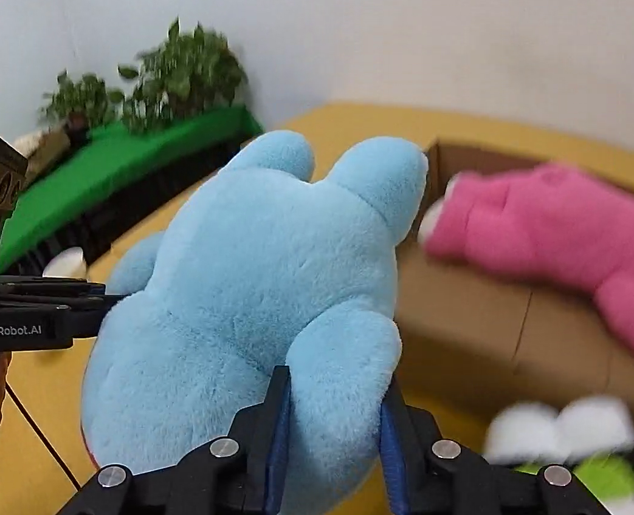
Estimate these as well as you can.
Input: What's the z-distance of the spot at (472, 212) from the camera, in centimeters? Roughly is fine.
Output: 38
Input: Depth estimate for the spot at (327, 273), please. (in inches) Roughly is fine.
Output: 5
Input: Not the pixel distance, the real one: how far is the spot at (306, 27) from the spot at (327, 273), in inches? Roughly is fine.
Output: 44
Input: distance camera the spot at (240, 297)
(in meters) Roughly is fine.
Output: 0.12
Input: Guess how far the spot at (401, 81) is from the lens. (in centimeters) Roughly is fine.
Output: 93
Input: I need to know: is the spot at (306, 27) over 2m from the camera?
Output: No
